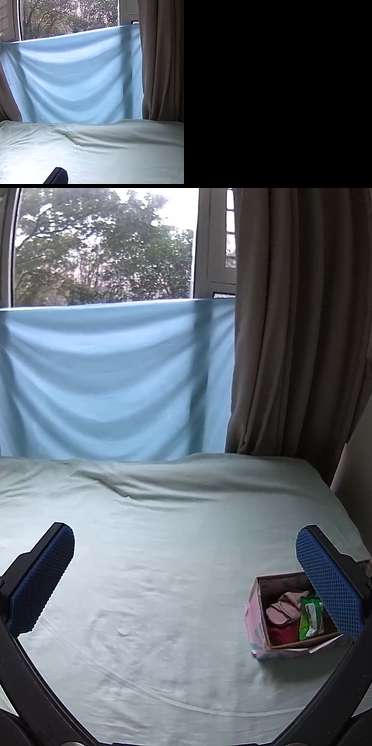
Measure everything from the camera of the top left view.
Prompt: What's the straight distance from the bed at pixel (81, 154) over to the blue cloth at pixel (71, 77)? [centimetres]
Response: 61.3

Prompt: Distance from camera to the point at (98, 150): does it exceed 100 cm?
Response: No.

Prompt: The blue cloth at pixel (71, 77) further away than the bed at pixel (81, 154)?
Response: Yes.

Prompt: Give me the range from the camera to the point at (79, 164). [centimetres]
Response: 76.0

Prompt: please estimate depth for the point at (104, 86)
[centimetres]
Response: 118.9

